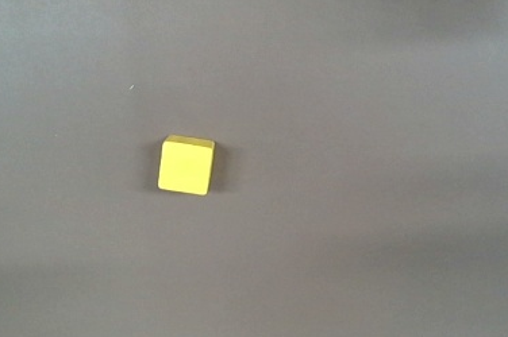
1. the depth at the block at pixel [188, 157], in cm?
About 52.3 cm
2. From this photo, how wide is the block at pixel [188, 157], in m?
About 0.050 m
